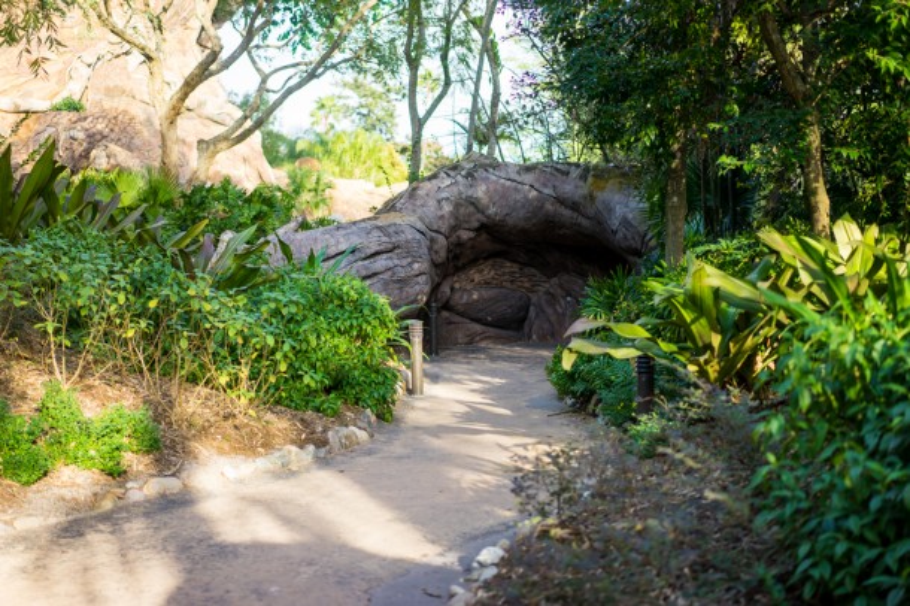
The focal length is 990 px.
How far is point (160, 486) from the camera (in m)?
6.61
